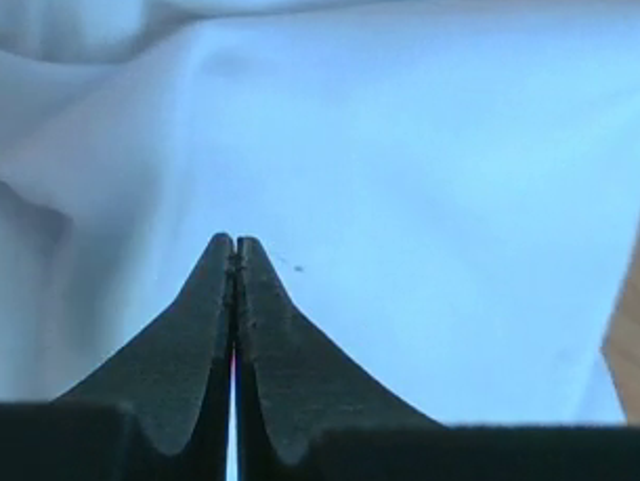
The range from the camera to the spot at pixel <368, 301> is 0.229 m.
A string stretched from the spot at pixel <261, 150> to the spot at pixel <368, 301> would measure 0.061 m.
As the crow flies, the spot at pixel <620, 66> to the spot at pixel <64, 362> is 0.175 m.
From the viewpoint of this photo, the spot at pixel <628, 22> is 0.239 m away.
Straight-line distance, the spot at pixel <498, 15> to the spot at pixel <303, 286>: 0.087 m.
